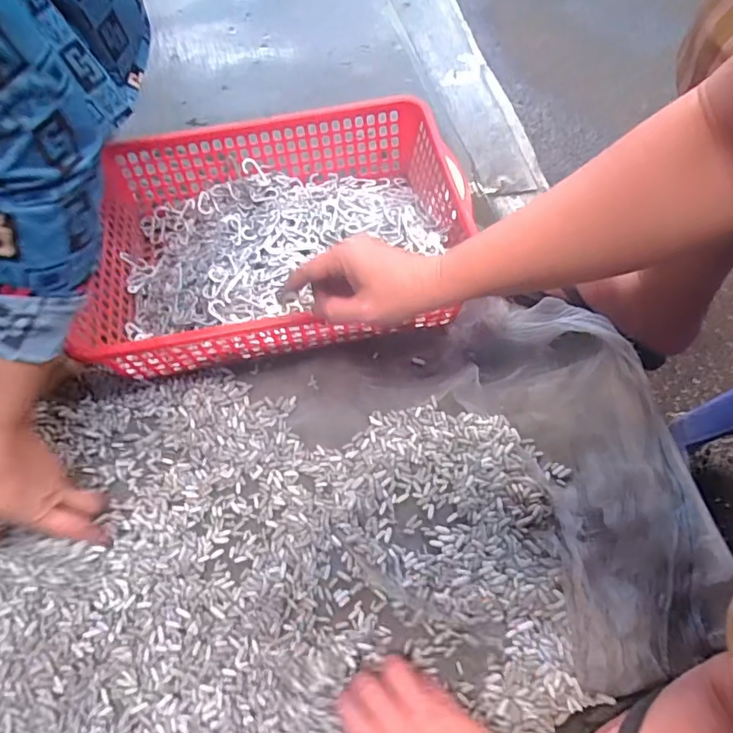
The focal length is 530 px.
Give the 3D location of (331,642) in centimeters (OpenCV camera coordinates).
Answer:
(-2.9, 23.0, 44.2)

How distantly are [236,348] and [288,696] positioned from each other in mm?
309

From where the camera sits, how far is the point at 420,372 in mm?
572

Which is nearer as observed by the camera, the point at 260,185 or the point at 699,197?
the point at 699,197

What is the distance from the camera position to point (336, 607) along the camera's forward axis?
0.456 meters

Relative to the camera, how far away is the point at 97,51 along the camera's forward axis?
1.611ft

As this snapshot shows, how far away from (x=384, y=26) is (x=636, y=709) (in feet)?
3.144

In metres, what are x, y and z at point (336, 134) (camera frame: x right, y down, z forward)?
(-0.037, -0.282, 0.646)

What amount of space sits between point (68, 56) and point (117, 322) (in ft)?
0.813

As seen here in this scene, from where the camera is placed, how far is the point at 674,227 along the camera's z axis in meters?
0.318

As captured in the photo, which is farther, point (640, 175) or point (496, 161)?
point (496, 161)

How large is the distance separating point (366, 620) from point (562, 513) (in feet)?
0.649

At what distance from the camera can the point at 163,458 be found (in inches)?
20.73

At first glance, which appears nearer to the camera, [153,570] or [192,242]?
[153,570]

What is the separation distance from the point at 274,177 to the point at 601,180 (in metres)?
0.434

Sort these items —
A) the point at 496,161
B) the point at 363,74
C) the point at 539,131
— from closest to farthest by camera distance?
the point at 496,161, the point at 363,74, the point at 539,131

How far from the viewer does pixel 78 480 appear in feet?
1.688

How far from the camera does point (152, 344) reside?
0.476 meters

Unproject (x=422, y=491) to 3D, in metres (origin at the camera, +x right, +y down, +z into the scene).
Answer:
(0.053, 0.118, 0.501)

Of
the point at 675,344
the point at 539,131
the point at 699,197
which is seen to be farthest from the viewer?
the point at 539,131

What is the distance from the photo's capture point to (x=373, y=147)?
0.671 metres

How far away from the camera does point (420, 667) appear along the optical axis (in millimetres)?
421

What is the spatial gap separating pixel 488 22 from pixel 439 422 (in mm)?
1047
